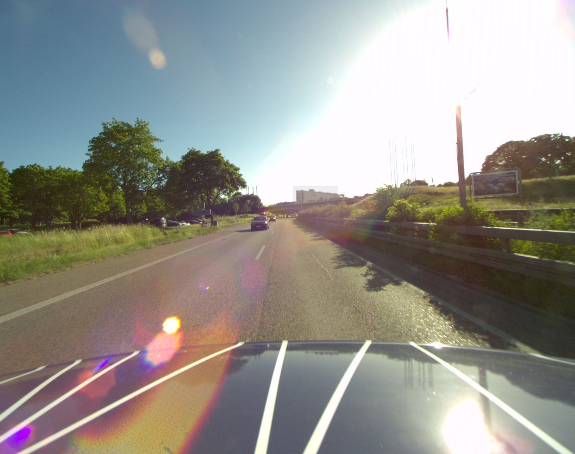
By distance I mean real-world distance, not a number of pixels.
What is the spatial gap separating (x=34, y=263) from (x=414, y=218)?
41.8ft

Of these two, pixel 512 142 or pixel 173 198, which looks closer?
pixel 173 198

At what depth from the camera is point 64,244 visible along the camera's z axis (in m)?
12.3

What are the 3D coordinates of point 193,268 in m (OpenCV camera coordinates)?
(-3.13, 1.37, 8.21)

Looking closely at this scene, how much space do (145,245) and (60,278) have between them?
5.87 meters

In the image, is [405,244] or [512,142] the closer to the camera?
[405,244]

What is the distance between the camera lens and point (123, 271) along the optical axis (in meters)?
8.17

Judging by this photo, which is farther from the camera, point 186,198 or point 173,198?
point 186,198

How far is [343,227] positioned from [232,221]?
42.6 meters

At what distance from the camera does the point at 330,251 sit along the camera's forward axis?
1070cm

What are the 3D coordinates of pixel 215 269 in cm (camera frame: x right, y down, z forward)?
(-232, 135, 792)

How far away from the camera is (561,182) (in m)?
56.7

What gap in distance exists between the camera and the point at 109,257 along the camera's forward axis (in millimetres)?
10313

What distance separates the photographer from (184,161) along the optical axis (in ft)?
109

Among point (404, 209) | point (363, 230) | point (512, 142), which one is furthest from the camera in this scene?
point (512, 142)

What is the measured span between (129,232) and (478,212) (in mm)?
19057

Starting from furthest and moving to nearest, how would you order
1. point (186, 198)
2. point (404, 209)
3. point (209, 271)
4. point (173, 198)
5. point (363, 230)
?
1. point (186, 198)
2. point (173, 198)
3. point (363, 230)
4. point (404, 209)
5. point (209, 271)

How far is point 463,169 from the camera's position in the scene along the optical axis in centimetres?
693

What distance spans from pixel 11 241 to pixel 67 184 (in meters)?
32.6

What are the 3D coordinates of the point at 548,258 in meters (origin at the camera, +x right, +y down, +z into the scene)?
(4.57, 0.54, 4.40)

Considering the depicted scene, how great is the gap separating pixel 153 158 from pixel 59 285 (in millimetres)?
24256

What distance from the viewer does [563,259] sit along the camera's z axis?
433cm

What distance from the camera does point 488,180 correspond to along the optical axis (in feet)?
178
